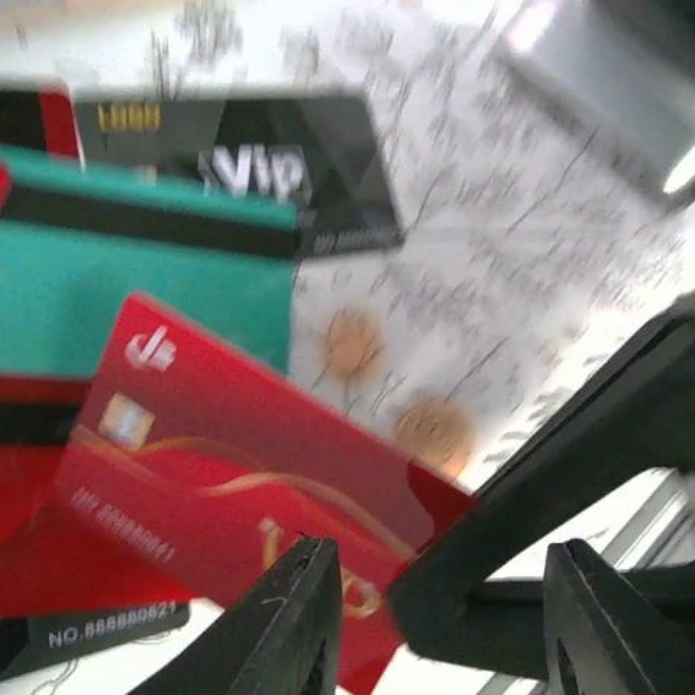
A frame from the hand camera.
> With 15 cm more along my pointing direction, would I still be short of the black VIP card at pixel x=284, y=148? Reply YES or NO.
NO
> lateral/vertical alignment correction for the black VIP card at pixel x=284, y=148
Aiming the tool tip at the black VIP card at pixel x=284, y=148 without moving forward requires 4.8 cm left and 4.6 cm up.
> With respect to the gripper, is the red card at pixel x=216, y=466 located on the left or on the right?
In this image, the red card at pixel x=216, y=466 sits on the gripper's left.
